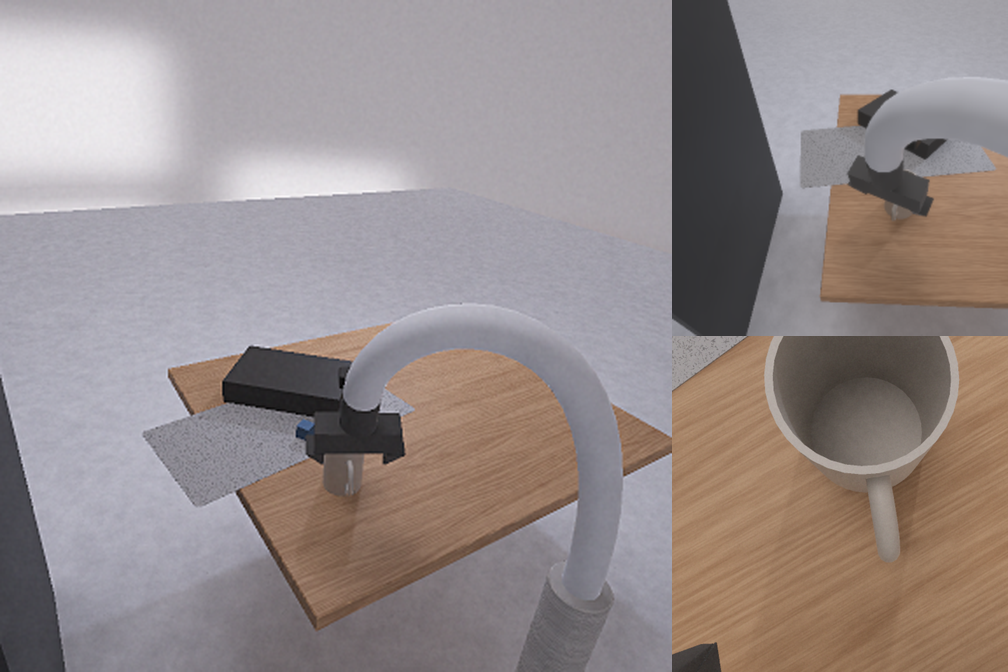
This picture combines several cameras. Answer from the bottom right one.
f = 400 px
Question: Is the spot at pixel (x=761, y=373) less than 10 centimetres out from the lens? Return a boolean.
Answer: false

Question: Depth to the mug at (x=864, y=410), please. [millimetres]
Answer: Roughly 236 millimetres.

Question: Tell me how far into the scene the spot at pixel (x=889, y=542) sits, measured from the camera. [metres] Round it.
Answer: The camera is 0.16 metres from the spot at pixel (x=889, y=542).

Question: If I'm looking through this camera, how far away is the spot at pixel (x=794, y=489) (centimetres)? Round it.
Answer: It's roughly 24 centimetres from the lens.

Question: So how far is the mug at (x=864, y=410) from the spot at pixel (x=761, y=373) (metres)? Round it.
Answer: My estimate is 0.06 metres.

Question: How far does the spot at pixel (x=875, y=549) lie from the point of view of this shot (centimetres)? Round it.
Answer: Depth: 24 centimetres.

